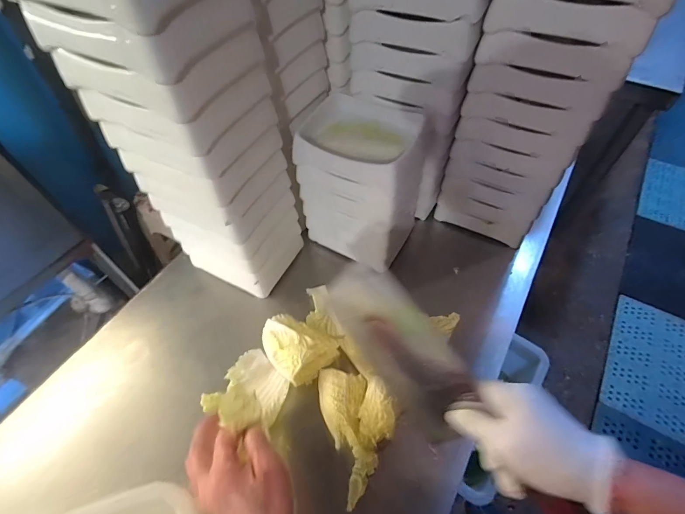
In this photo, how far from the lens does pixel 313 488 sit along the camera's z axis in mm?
422

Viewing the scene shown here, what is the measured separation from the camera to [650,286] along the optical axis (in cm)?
130.0

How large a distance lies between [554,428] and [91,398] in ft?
1.90

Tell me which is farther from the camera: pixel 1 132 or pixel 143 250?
pixel 143 250

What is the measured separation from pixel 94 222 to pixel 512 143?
126.2 cm

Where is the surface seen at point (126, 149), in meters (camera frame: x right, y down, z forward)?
(-0.244, -0.121, 0.393)

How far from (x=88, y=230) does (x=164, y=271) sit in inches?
31.18

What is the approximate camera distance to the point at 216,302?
58.6 centimetres

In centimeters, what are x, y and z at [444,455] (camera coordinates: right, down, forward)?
(12.6, 24.5, 43.1)

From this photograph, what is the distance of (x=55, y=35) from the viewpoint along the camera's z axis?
293 mm

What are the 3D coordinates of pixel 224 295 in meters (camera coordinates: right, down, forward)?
(-0.199, 0.065, 0.589)

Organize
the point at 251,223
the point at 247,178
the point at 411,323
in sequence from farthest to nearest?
the point at 411,323
the point at 251,223
the point at 247,178

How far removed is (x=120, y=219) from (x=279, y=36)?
0.99m

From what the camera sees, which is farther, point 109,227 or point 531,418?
point 109,227

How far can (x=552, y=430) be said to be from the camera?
28.6cm

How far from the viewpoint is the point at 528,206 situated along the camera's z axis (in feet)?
1.73

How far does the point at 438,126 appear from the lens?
0.49 m

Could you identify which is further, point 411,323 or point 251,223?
point 411,323

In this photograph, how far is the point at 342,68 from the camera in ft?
1.65

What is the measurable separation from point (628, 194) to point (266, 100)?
1.70 m

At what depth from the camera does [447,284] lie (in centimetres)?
70.7

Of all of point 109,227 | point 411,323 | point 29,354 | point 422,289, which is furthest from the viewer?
point 109,227

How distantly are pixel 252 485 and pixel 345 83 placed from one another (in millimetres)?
513
